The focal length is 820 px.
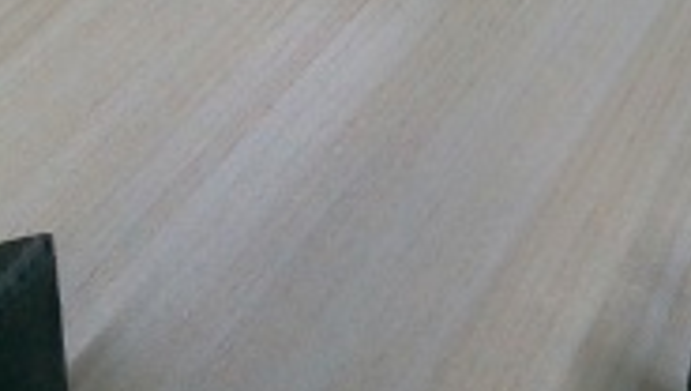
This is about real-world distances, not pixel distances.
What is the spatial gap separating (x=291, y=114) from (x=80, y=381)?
0.163 feet

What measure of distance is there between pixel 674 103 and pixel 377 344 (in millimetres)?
62

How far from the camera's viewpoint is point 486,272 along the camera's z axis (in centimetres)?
11.3

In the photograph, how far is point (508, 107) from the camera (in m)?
0.127

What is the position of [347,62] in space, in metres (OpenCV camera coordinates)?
(0.000, -0.021, 0.130)

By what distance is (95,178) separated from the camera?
118 millimetres

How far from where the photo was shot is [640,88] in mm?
130

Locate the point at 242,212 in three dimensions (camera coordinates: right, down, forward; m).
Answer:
(-0.015, 0.002, 0.116)

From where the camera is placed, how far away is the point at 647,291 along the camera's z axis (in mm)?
112

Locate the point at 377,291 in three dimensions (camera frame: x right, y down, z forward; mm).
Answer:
(4, 13, 110)

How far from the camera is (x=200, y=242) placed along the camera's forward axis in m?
0.113

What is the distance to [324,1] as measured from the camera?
137 millimetres

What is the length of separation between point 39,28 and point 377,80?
56 millimetres

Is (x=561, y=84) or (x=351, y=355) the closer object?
(x=351, y=355)

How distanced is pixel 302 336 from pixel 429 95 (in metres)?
0.044

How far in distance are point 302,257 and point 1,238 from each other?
0.137 feet

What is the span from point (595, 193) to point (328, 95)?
0.042 meters

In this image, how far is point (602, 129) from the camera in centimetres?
12.6

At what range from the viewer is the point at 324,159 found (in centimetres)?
12.1

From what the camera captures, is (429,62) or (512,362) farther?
(429,62)
